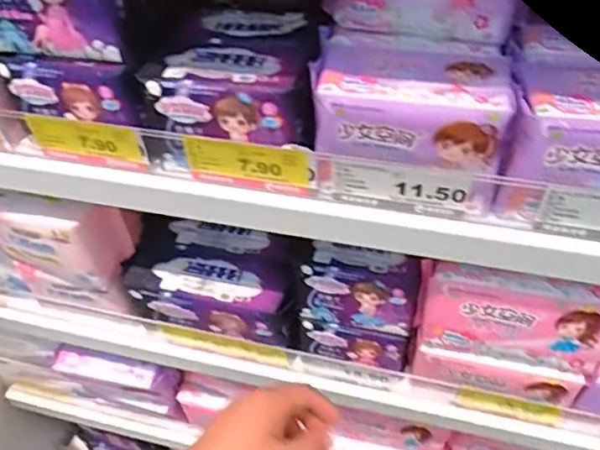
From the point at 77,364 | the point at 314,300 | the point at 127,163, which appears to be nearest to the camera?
the point at 127,163

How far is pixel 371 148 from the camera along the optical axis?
1.133 ft

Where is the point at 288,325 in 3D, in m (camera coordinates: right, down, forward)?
(-0.012, 0.101, 0.549)

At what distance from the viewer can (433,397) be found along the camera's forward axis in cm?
54.0

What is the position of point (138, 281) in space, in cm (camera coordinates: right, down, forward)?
(-16.0, 5.6, 54.4)

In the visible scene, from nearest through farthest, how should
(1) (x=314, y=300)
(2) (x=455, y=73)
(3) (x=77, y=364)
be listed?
(2) (x=455, y=73), (1) (x=314, y=300), (3) (x=77, y=364)

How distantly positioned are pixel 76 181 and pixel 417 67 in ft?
0.938

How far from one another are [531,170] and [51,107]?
334 millimetres

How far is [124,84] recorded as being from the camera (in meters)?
0.377

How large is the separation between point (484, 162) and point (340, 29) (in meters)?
0.135

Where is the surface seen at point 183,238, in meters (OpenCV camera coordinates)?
(-0.122, 0.014, 0.572)

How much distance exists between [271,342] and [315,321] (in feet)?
0.201

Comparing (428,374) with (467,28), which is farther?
(428,374)

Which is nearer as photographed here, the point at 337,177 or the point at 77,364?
the point at 337,177

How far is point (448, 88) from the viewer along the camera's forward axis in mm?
322

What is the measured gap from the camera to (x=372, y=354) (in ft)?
1.717

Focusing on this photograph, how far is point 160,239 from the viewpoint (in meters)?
0.570

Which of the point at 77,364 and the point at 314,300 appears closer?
the point at 314,300

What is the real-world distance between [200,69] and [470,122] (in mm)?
181

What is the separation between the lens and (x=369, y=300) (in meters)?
0.472

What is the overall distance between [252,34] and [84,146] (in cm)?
15.3

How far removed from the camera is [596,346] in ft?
1.396

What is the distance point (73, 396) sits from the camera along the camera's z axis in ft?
2.672
